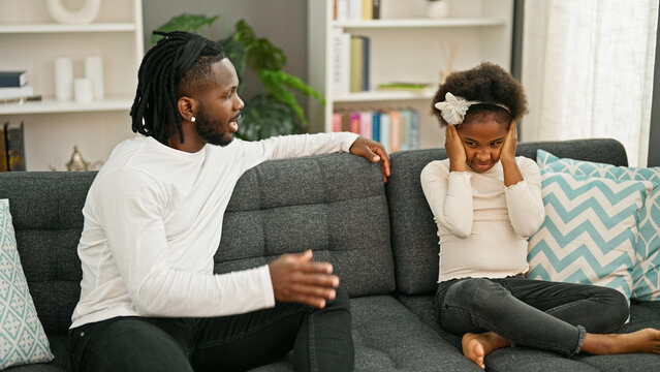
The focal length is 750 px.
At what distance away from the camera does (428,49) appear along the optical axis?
4.08m

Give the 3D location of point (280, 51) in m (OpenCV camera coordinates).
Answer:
(-0.24, -0.66, 3.67)

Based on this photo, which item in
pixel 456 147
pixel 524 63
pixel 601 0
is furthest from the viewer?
pixel 524 63

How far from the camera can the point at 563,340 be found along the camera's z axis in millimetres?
1792

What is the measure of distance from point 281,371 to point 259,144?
0.68 meters

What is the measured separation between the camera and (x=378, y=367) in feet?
5.76

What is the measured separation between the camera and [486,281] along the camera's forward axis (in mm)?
1894

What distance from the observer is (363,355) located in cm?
181

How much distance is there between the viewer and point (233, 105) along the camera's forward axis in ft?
5.92

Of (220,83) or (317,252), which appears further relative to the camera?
(317,252)

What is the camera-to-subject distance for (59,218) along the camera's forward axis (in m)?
1.91

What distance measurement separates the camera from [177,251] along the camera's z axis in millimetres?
1735

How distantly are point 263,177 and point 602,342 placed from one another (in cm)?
97

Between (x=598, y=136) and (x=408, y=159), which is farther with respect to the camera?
(x=598, y=136)

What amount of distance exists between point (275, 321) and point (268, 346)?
6 centimetres

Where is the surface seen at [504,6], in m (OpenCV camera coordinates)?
(0.89, -0.91, 3.81)

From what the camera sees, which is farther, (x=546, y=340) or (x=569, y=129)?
(x=569, y=129)

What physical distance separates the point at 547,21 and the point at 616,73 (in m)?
0.53

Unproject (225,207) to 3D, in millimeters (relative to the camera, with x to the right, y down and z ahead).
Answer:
(-270, 55, 1941)

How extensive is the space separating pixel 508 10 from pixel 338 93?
3.15 ft

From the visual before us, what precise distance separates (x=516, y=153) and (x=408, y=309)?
610 millimetres

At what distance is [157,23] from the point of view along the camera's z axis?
3699mm

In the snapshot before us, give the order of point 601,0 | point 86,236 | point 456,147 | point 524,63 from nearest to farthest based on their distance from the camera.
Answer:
point 86,236
point 456,147
point 601,0
point 524,63
